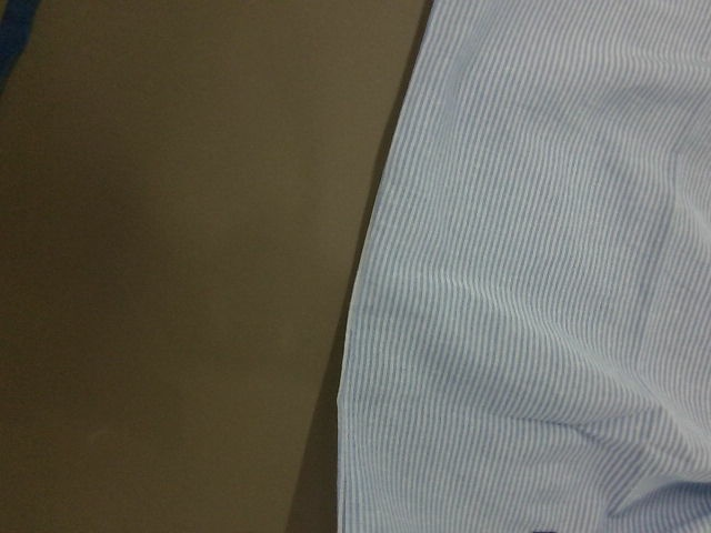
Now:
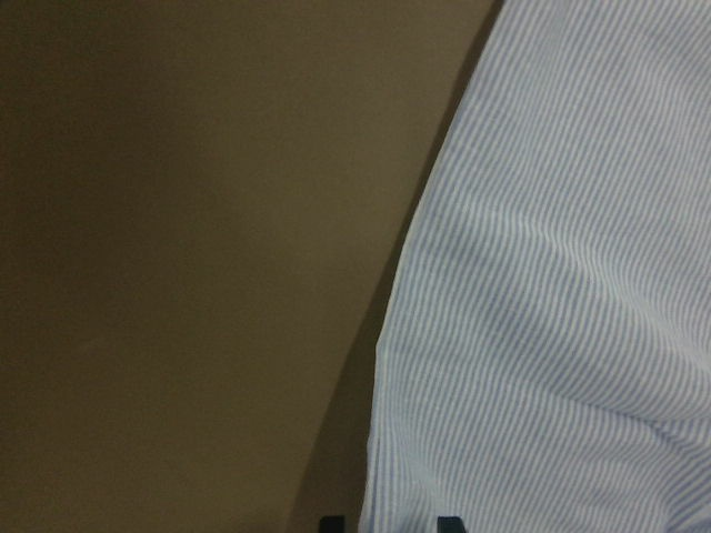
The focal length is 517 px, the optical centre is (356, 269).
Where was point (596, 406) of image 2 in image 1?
[528, 420]
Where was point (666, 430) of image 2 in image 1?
[588, 431]
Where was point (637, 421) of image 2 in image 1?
[564, 427]
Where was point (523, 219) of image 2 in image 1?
[445, 274]
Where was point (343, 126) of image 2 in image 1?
[284, 220]
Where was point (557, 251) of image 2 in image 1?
[476, 297]
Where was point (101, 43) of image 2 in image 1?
[72, 184]
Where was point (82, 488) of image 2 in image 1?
out of view
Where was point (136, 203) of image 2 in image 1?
[119, 311]
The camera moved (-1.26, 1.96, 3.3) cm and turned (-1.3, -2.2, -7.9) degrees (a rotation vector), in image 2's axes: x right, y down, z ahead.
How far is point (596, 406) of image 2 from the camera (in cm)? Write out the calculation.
Same point in image 1: (528, 420)
Lens distortion: small
Without the rotation = (528, 420) rotated by (1.3, 2.2, 7.9) degrees = (527, 433)
Disparity in x = 527 - 596 = -69 px
Pixels from centre = 527 - 356 = 171 px
Depth = (focal length * move right - pixels from centre * move ahead) / disparity = (517 * (-1.26) - 171 * 3.3) / (-69) = (-651.42 - 564.3) / (-69) = -1215.72 / (-69) = 17.6 cm
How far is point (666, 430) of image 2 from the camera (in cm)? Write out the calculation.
Same point in image 1: (588, 431)
Lens distortion: small
Without the rotation = (588, 431) rotated by (1.3, 2.2, 7.9) degrees = (586, 453)
Disparity in x = 586 - 666 = -80 px
Pixels from centre = 586 - 356 = 230 px
Depth = (focal length * move right - pixels from centre * move ahead) / disparity = (517 * (-1.26) - 230 * 3.3) / (-80) = (-651.42 - 759) / (-80) = -1410.42 / (-80) = 17.6 cm
